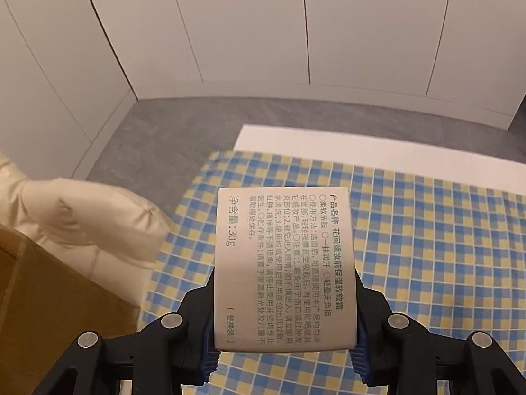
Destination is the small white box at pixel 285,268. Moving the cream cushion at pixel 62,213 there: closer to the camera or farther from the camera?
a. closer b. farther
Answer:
a.
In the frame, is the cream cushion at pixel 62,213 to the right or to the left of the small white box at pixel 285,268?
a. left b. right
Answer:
a.
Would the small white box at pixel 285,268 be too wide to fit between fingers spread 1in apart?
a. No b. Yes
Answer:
b.
